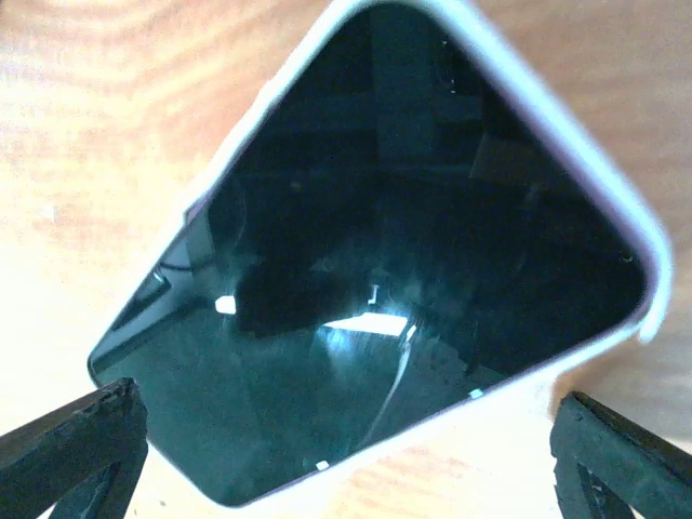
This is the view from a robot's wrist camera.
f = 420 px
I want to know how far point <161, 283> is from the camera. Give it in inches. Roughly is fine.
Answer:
Approximately 5 in.
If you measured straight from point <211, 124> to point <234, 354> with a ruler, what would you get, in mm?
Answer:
Approximately 61 mm.
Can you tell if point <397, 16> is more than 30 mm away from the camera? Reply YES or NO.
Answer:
YES.
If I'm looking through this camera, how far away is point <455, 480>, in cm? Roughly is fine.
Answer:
Approximately 12 cm.
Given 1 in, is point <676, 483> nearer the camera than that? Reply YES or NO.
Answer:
NO.
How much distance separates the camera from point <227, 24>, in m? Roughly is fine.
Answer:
Approximately 0.09 m.
